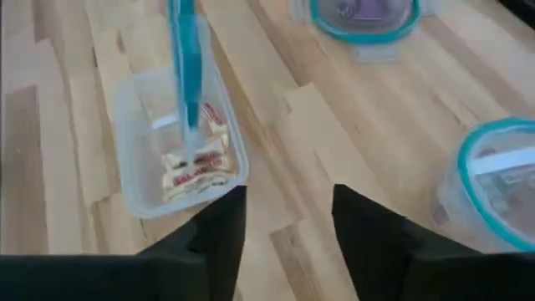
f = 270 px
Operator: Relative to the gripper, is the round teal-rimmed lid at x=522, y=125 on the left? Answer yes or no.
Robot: no
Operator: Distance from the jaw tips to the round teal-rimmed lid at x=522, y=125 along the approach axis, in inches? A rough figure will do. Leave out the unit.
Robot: 4
